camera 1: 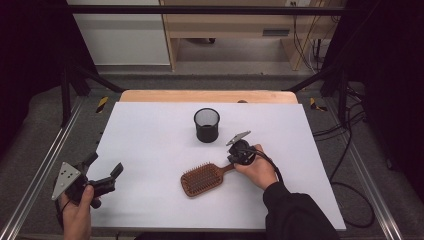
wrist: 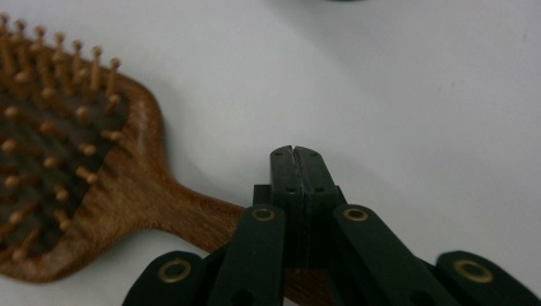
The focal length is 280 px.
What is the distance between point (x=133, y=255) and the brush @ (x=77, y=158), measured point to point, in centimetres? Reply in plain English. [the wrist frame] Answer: The Euclidean distance from point (x=133, y=255) to the brush @ (x=77, y=158) measures 4.1 cm.
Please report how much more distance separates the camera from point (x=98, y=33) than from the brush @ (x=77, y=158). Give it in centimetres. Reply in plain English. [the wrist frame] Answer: Measured from the camera, point (x=98, y=33) sits behind the brush @ (x=77, y=158) by 4.5 cm.
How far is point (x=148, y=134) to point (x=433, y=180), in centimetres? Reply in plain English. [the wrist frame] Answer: The distance separating point (x=148, y=134) and point (x=433, y=180) is roughly 12.4 cm.
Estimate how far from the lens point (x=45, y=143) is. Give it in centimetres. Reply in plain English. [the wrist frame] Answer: Point (x=45, y=143) has a depth from the camera of 8.9 cm.
